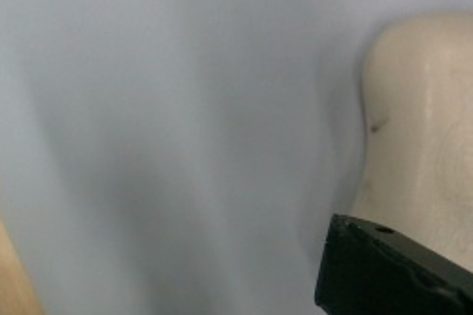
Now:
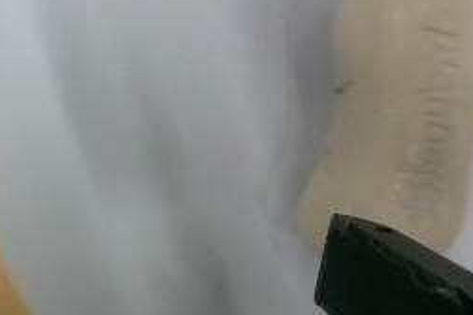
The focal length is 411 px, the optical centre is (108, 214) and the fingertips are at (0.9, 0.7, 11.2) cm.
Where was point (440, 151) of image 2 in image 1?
out of view
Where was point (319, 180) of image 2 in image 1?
[360, 212]
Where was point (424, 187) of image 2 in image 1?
[467, 214]
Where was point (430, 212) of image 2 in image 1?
out of view
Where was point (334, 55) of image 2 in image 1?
[367, 97]
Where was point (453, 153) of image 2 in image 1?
out of view
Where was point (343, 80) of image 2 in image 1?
[378, 119]
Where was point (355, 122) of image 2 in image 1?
[394, 156]
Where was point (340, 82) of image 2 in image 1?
[374, 121]
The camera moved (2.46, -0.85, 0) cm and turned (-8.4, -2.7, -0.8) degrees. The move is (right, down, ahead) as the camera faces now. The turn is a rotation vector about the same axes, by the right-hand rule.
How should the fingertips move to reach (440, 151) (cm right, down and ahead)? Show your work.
Match in image 1: out of view, so can't triangulate
Depth by eye ≈ 11.8 cm
Right of the camera = (x − centre x) × depth ÷ focal length = (440 − 108) × 11.8 ÷ 411 = 9.5 cm
Down from the camera = (y − centre y) × depth ÷ focal length = (151 − 214) × 11.8 ÷ 411 = -1.8 cm
From the fingertips = (right, down, depth) − fingertips = (9.5, -1.8, 11.8) − (0.9, 0.7, 11.2) = (8.6, -2.5, 0.6) cm
Would the fingertips close on that exact spot? no
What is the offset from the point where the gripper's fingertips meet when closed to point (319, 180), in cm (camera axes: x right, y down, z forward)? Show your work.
Match in image 1: (360, 212)
Lens distortion: small
Corrected for the turn = (360, 212) rotated by (8.4, 2.7, 0.8) degrees = (391, 154)
Disparity in x = 391 − 319 = 72 px
Pixels from centre = 391 − 108 = 283 px
Depth = (focal length × move right − pixels from centre × move ahead) ÷ disparity = (411 × 2.46 − 283 × 0) ÷ 72 = (1011.06 − 0) ÷ 72 = 1011.06 ÷ 72 = 14.0 cm
Right of the camera = (x − centre x) × depth ÷ focal length = (319 − 108) × 14.0 ÷ 411 = 7.2 cm
Down from the camera = (y − centre y) × depth ÷ focal length = (180 − 214) × 14.0 ÷ 411 = -1.2 cm
From the fingertips = (right, down, depth) − fingertips = (7.2, -1.2, 14.0) − (0.9, 0.7, 11.2) = (6.3, -1.9, 2.8) cm
Would the fingertips close on that exact spot? no
